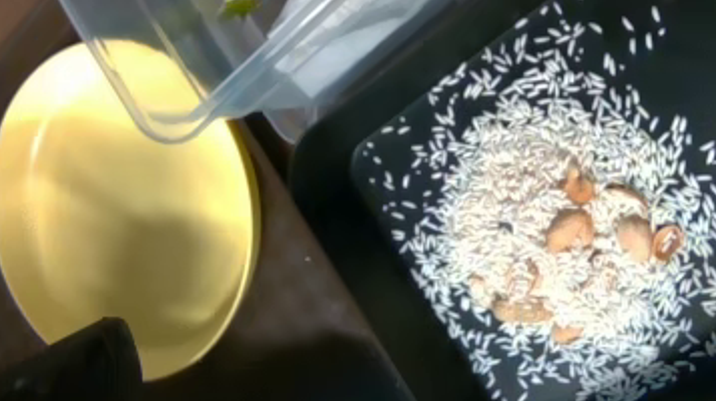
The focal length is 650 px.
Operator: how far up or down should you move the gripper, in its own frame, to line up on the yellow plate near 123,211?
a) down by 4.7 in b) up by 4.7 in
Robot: a)
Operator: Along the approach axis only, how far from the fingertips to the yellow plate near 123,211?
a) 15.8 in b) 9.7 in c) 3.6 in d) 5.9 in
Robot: b)
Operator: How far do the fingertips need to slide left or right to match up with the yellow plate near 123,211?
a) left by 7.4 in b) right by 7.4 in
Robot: a)
